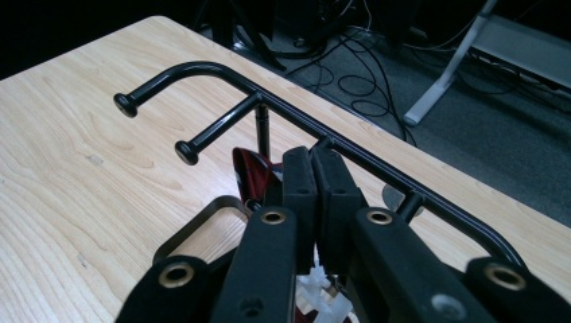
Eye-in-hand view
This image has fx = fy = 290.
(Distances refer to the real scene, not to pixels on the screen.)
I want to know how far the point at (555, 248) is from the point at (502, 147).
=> around 119.0 centimetres
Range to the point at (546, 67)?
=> around 118.3 centimetres
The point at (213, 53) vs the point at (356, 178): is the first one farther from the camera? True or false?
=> true
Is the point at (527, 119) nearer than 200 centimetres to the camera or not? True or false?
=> true
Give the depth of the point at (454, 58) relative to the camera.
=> around 135.5 centimetres
